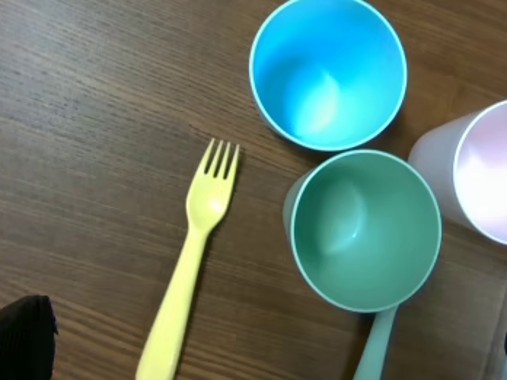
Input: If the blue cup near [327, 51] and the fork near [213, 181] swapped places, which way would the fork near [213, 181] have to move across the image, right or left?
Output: right
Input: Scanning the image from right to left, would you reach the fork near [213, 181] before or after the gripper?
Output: after
